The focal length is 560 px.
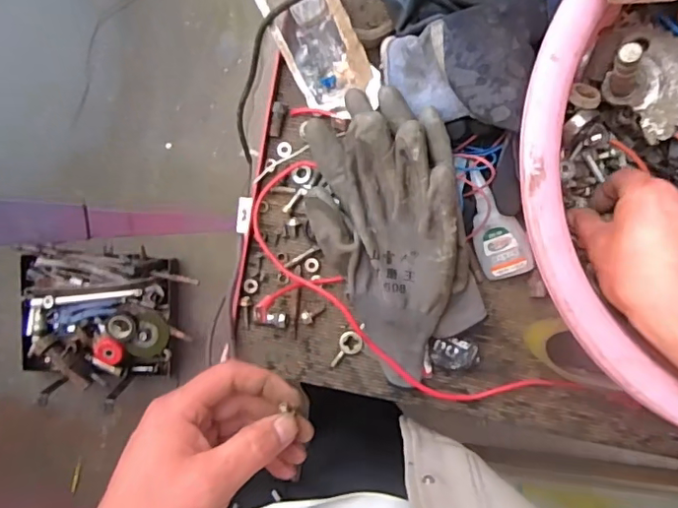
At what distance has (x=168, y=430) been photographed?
0.299 metres

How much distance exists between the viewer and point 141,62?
125.0 centimetres

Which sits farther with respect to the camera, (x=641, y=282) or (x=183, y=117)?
(x=183, y=117)

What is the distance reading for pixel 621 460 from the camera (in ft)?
3.210

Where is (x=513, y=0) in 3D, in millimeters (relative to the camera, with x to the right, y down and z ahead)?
(128, -186, 416)

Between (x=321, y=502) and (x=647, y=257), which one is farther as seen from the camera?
(x=321, y=502)

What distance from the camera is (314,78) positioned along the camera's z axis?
466 mm

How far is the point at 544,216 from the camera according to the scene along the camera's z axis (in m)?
0.347

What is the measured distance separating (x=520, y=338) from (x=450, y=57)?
23.5cm

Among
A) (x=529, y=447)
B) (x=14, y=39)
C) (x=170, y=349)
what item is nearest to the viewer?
(x=529, y=447)

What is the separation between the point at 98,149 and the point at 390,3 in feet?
3.314

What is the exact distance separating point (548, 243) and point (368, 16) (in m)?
0.252

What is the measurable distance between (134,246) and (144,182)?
6.03 inches

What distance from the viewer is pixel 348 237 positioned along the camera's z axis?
43.1 centimetres

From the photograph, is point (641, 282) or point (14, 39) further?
point (14, 39)

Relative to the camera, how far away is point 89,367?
119.9 cm

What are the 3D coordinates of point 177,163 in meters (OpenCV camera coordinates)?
(-0.360, -0.200, 1.238)

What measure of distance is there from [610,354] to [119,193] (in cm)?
111.8

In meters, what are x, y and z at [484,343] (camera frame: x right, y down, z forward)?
(0.123, 0.076, 0.477)

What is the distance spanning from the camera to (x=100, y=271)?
46.38 inches

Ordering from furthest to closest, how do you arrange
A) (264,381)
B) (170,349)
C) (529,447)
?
(170,349)
(529,447)
(264,381)

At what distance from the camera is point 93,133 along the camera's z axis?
124.3cm

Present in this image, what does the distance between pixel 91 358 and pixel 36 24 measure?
839mm
